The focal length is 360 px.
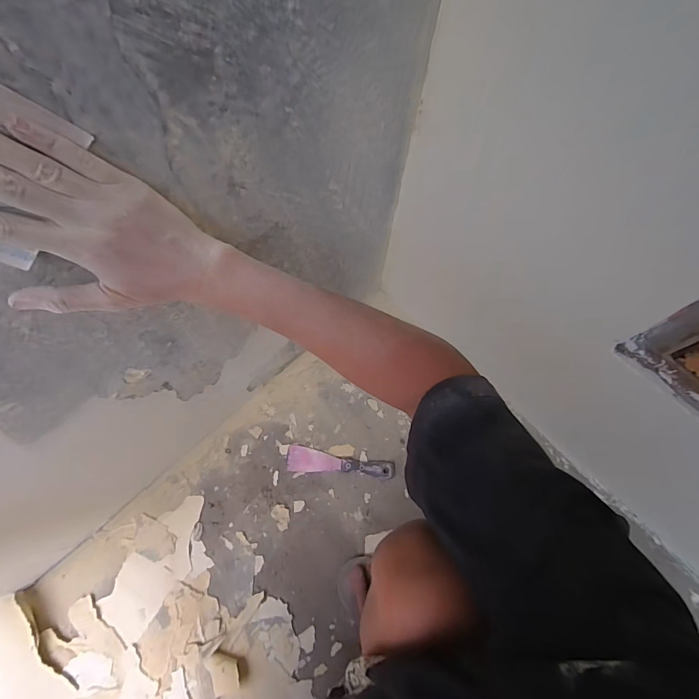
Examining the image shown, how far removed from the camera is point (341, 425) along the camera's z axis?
0.724 meters

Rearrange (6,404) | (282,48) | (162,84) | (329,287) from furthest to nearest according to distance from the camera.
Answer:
(329,287)
(6,404)
(282,48)
(162,84)

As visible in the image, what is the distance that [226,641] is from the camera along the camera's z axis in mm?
596

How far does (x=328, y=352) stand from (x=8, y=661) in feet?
2.489

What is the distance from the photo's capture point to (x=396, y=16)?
0.329 m

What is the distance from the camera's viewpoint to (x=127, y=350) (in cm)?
39.0

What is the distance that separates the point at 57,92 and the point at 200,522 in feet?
2.172

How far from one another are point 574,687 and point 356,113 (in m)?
0.467

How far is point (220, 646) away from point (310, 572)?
178 mm

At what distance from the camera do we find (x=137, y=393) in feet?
1.500

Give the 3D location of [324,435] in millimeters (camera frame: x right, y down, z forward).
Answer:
(-50, 171, 716)

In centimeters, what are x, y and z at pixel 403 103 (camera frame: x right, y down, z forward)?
(6.3, -28.8, 42.2)

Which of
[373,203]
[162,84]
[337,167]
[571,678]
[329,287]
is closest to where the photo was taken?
[571,678]

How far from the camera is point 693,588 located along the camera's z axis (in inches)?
23.75

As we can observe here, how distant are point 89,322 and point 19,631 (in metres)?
0.605

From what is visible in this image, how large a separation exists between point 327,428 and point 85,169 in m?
0.576

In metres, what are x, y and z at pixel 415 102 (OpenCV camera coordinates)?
(0.079, -0.297, 0.432)

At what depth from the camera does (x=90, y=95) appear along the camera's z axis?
0.217 m

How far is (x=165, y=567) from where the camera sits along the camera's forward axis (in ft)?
2.083

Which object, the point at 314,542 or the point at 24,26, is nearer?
the point at 24,26

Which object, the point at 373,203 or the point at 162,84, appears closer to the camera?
the point at 162,84

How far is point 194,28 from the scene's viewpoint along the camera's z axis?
0.759ft

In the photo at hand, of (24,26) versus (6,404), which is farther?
(6,404)
